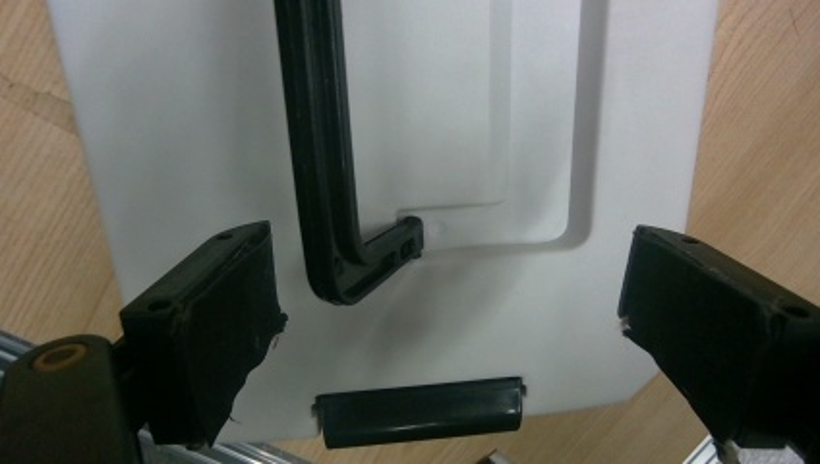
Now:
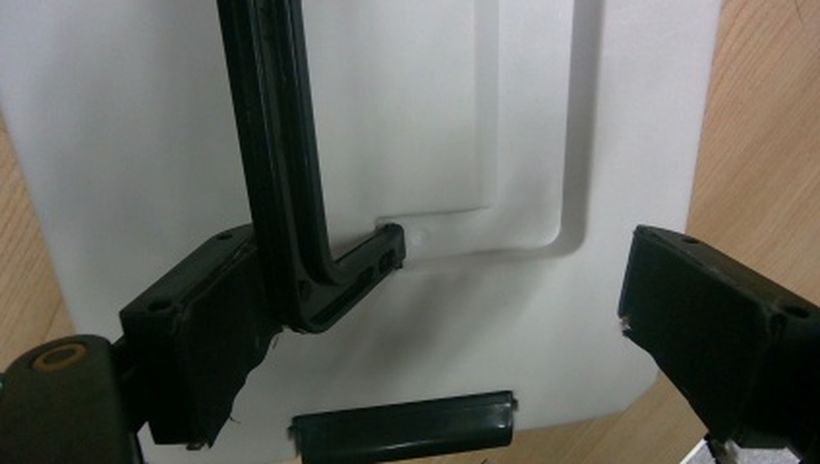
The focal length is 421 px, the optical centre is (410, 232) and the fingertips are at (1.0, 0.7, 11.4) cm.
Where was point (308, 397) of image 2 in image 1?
[331, 377]
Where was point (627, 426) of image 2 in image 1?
[633, 420]
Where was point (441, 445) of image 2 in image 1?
[454, 428]
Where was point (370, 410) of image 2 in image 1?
[389, 391]
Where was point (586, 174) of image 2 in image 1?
[591, 175]
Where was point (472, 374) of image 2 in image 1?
[484, 359]
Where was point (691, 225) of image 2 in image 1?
[693, 225]
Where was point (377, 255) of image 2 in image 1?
[399, 242]
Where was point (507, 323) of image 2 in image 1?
[516, 312]
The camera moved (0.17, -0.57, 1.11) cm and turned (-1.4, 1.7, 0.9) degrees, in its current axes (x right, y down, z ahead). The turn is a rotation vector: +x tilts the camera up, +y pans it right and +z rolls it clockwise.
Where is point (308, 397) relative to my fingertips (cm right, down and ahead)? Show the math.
In image 1: (331, 377)
Lens distortion: small
With the camera's turn undone = (331, 377) rotated by (1.4, -1.7, -0.9) degrees = (321, 368)
Disparity in y = 368 − 397 = -29 px
Pixels from centre = 368 − 232 = 136 px
Depth = (focal length × move down − pixels from centre × move ahead) / disparity = (421 × (-0.57) − 136 × 1.11) / (-29) = (-239.97 − 150.96) / (-29) = -390.93 / (-29) = 13.5 cm
Right of the camera = (x − centre x) × depth / focal length = (308 − 410) × 13.5 / 421 = -3.3 cm
Down from the camera = (y − centre y) × depth / focal length = (397 − 232) × 13.5 / 421 = 5.3 cm
From the fingertips = (right, down, depth) − fingertips = (-3.3, 5.3, 13.5) − (1.0, 0.7, 11.4) = (-4.3, 4.6, 2.1) cm
If I closed now, would that point be between the fingertips? no
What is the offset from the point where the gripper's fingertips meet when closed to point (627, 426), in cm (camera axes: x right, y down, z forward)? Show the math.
In image 1: (633, 420)
Lens distortion: small
With the camera's turn undone = (633, 420) rotated by (1.4, -1.7, -0.9) degrees = (618, 402)
Disparity in y = 402 − 426 = -24 px
Pixels from centre = 402 − 232 = 170 px
Depth = (focal length × move down − pixels from centre × move ahead) / disparity = (421 × (-0.57) − 170 × 1.11) / (-24) = (-239.97 − 188.7) / (-24) = -428.67 / (-24) = 17.9 cm
Right of the camera = (x − centre x) × depth / focal length = (627 − 410) × 17.9 / 421 = 9.2 cm
Down from the camera = (y − centre y) × depth / focal length = (426 − 232) × 17.9 / 421 = 8.2 cm
From the fingertips = (right, down, depth) − fingertips = (9.2, 8.2, 17.9) − (1.0, 0.7, 11.4) = (8.2, 7.5, 6.5) cm
If I closed now, would that point be between the fingertips? no
